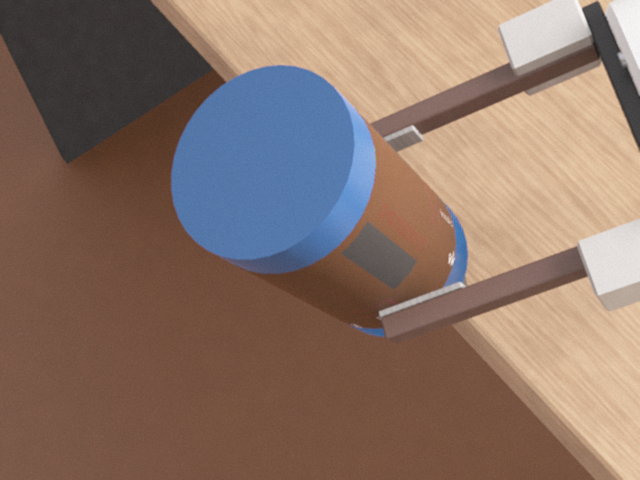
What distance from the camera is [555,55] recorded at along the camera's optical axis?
304 mm

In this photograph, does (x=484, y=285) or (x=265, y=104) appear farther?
(x=484, y=285)

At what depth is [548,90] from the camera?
59.6cm

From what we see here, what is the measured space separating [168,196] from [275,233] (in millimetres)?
1378

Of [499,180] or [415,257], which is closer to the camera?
[415,257]

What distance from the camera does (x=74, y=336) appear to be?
149.5 centimetres

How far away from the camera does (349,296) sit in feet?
0.947

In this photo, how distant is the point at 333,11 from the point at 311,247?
0.403 metres

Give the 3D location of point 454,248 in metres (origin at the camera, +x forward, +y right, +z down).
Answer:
(0.322, 0.046, 0.003)

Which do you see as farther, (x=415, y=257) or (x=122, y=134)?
(x=122, y=134)

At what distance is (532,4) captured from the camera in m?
0.625

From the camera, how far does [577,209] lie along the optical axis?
1.836 feet

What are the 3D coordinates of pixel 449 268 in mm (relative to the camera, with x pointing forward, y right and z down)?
(320, 44, 10)

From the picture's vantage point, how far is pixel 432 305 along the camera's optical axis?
0.983 ft

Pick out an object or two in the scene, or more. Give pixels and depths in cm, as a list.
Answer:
- bottle [312,198]: 24.7 cm

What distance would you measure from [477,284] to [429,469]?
3.820 feet

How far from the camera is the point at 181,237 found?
61.79 inches

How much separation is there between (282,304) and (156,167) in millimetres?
339
